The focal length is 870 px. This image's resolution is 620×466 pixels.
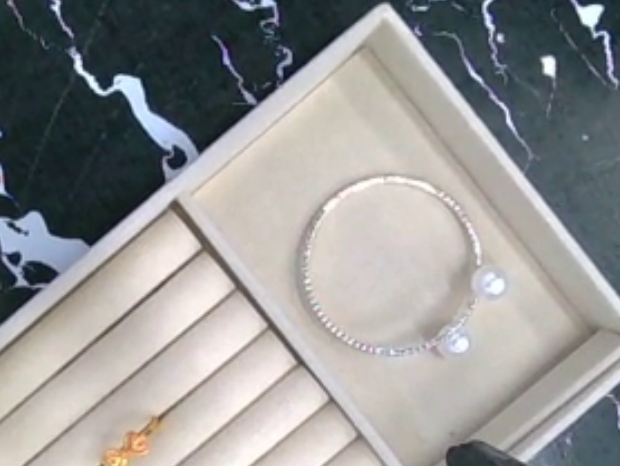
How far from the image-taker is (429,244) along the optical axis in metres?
0.288

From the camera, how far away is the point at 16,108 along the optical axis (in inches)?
10.74

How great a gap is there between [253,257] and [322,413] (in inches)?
2.12

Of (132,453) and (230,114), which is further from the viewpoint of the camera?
(230,114)

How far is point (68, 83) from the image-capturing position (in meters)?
0.276

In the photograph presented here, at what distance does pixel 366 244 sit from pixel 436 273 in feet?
0.080

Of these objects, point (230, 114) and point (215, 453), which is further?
point (230, 114)

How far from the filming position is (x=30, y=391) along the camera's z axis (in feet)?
0.838

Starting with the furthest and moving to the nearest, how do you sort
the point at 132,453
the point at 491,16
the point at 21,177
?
1. the point at 491,16
2. the point at 21,177
3. the point at 132,453

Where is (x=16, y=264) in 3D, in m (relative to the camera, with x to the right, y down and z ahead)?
(-0.094, 0.010, 0.271)

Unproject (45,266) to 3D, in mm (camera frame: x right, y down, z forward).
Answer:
(-85, 10, 272)

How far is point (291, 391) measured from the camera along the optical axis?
26.8cm

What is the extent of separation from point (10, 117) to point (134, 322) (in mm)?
77

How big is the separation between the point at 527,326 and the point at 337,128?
0.089m

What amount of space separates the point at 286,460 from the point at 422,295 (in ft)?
0.227

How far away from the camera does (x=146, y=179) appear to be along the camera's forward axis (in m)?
0.279

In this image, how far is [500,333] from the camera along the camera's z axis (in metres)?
0.291

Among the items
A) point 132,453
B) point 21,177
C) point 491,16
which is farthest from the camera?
point 491,16

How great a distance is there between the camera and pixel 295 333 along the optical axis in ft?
0.867

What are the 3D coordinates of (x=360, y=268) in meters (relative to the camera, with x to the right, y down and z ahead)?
(0.016, 0.012, 0.284)

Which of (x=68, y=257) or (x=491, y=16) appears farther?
(x=491, y=16)

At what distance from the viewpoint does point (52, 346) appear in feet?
0.844
